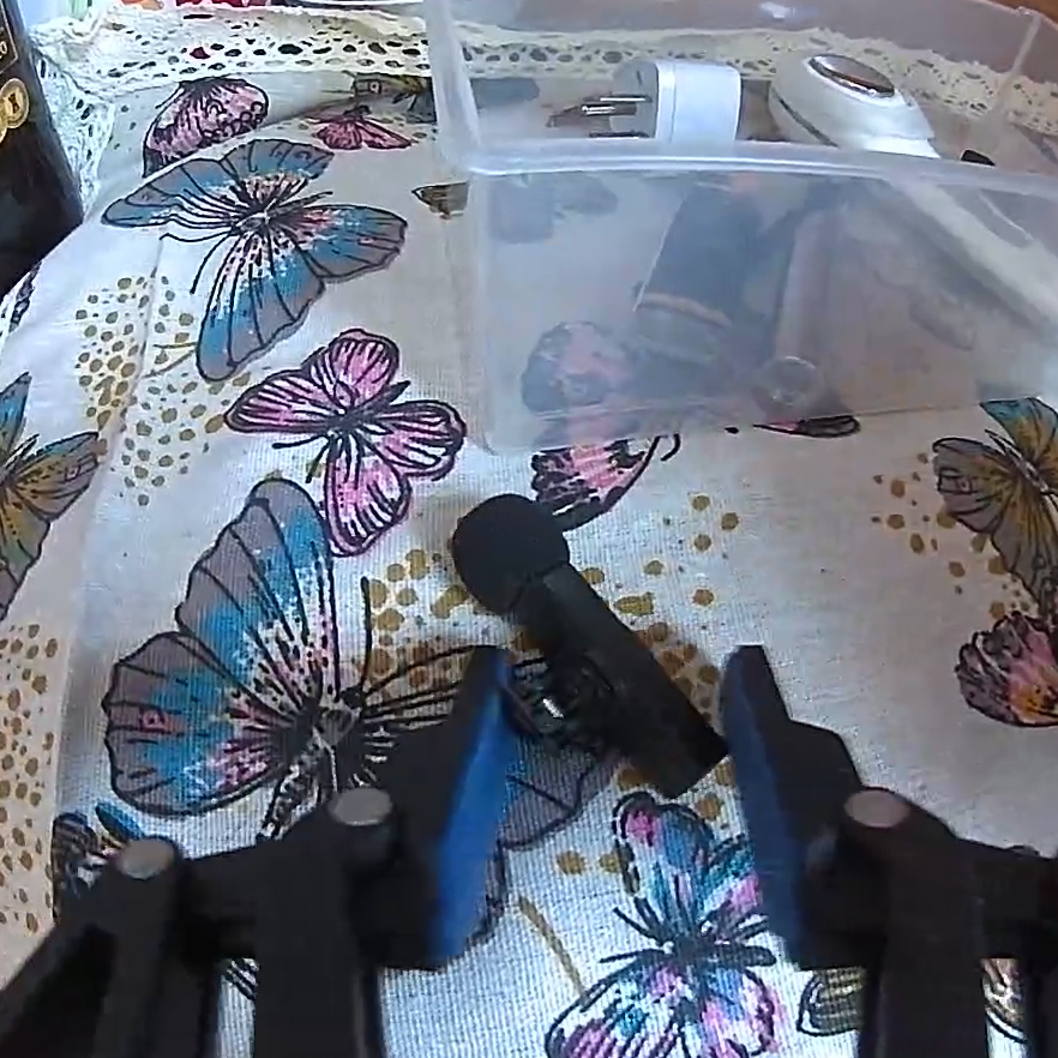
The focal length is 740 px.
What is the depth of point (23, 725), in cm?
9.7
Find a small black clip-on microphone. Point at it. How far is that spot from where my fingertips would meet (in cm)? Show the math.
Where the fingertips would meet: at (620, 676), depth ≈ 13.1 cm
Small black clip-on microphone: at (510, 549), depth ≈ 12.9 cm
Forward = object depth − fingertip depth = 12.9 − 13.1 = -0.2 cm
Right of the fingertips ≈ -1.9 cm
Down from the fingertips ≈ -2.3 cm
Straight-line distance = √(forward² + right² + down²) = √((-0.2)² + (-1.9)² + (-2.3)²) = 3.0 cm
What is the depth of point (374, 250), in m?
0.180
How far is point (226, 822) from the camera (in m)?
0.102
